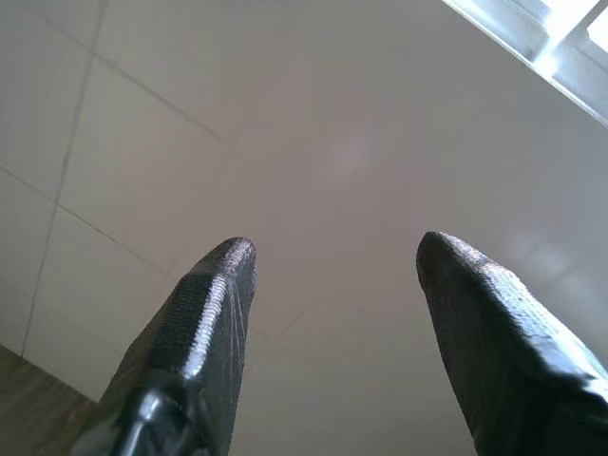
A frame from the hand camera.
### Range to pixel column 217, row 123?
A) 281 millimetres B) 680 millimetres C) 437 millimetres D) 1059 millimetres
C

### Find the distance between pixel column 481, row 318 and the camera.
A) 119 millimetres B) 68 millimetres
B

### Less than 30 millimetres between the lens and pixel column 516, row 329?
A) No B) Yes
A

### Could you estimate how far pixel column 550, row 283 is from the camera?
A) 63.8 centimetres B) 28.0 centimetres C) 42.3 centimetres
C

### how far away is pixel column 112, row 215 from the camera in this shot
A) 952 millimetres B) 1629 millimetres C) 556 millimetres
C

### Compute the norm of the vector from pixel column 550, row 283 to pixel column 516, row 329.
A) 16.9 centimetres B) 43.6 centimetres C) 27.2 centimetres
B

